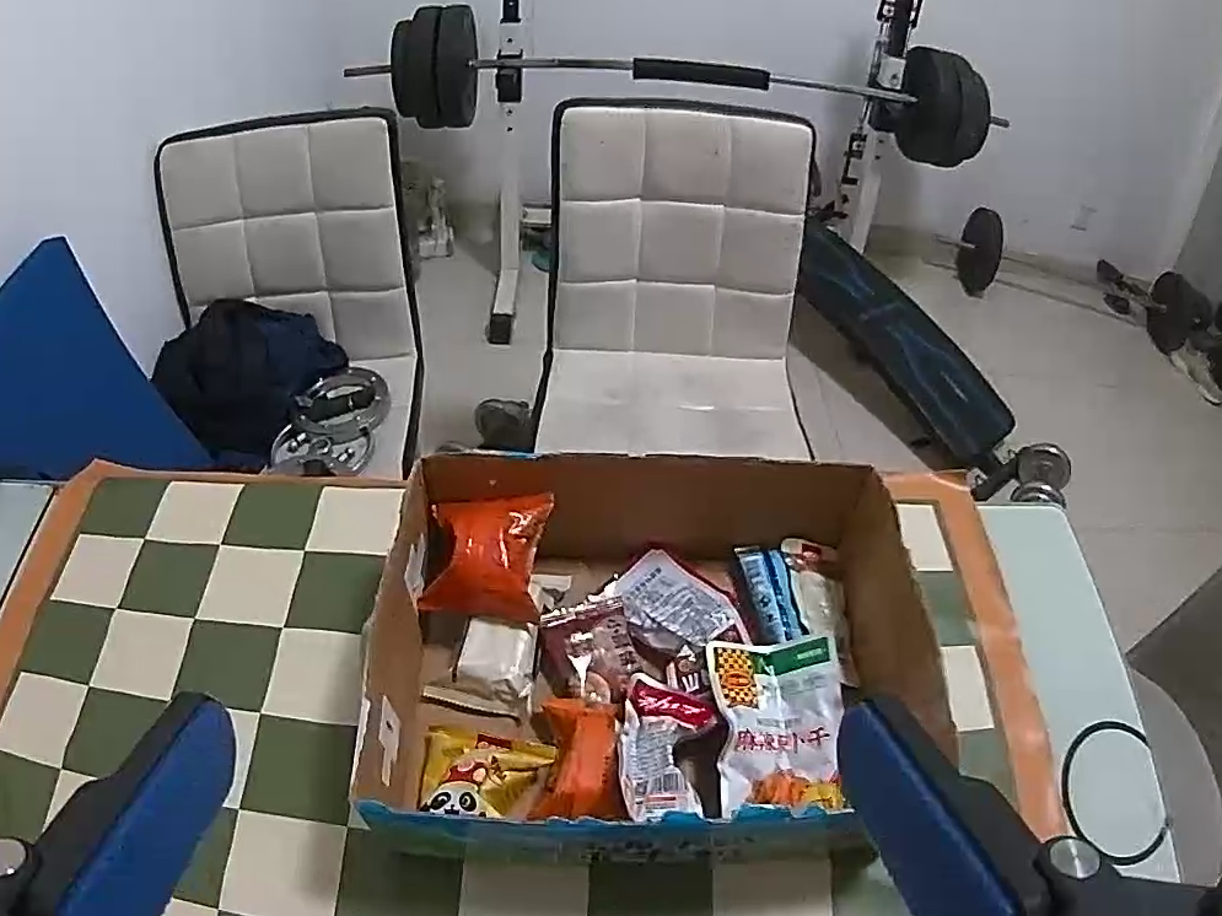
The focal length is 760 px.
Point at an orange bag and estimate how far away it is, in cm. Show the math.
Position in the image: (491, 553)
Edge pixels: (476, 618), (493, 498)
Size in the image = √((493 - 476)² + (618 - 498)²) = 121 px
Real size ≈ 8.2 cm
Distance = focal length · real size / size in the image = 760 · 8.2 / 121 = 51.5 cm
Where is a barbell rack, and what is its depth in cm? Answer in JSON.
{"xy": [649, 70], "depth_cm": 158.6}
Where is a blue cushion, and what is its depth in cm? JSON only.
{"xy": [49, 370], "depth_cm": 74.5}
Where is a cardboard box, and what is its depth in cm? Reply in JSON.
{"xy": [902, 603], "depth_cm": 44.7}
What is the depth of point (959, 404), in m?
1.592
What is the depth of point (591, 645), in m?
0.506
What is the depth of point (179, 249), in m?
1.092
